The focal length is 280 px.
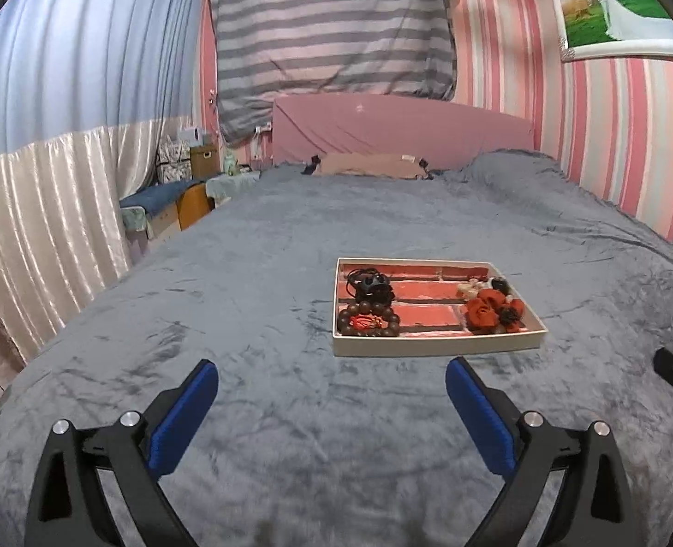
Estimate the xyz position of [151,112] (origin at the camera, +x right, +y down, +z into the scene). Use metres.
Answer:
(-1.264, -1.117, 1.421)

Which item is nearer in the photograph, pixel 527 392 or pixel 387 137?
pixel 527 392

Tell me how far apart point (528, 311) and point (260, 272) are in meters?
0.508

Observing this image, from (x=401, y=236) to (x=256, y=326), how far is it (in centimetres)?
47.9

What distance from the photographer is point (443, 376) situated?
32.5cm

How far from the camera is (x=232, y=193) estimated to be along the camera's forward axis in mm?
1826

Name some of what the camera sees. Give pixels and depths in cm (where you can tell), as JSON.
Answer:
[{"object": "dark wooden bead bracelet", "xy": [368, 325]}, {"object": "orange fabric flower", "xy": [491, 313], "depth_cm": 38.2}, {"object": "pink headboard", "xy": [398, 127], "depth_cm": 174.5}, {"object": "shallow cream tray", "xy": [435, 345], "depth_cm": 34.7}, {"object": "grey bedspread", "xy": [283, 435], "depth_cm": 25.6}, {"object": "black hair clip", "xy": [370, 288], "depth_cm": 44.8}]

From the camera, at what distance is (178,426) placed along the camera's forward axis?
7.1cm

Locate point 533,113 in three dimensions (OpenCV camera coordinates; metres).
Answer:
(1.549, -1.250, 1.556)

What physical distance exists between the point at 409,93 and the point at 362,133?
481 mm

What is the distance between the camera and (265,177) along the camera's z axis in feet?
4.912

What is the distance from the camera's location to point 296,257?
62.7 centimetres

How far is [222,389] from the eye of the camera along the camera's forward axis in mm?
302

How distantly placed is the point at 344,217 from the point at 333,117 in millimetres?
1268

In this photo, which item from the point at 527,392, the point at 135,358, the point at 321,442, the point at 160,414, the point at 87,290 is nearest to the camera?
the point at 160,414

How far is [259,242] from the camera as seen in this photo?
2.321 feet

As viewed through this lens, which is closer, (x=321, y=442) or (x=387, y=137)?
(x=321, y=442)

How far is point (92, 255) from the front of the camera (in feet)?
3.417
